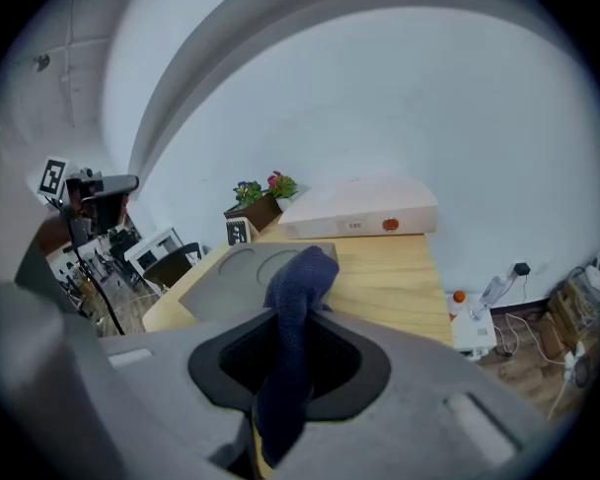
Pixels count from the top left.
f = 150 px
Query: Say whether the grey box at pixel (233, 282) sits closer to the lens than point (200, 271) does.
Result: yes
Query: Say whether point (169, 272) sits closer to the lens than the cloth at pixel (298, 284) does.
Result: no
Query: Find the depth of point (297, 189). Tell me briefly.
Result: The depth of point (297, 189) is 54.4 cm.
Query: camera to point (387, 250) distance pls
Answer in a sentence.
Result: From the viewpoint of this photo, point (387, 250) is 24.2 cm away.
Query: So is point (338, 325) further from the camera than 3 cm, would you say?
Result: yes
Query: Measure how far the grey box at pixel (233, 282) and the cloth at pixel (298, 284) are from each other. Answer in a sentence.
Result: The distance separating the grey box at pixel (233, 282) and the cloth at pixel (298, 284) is roughly 16.6 cm.
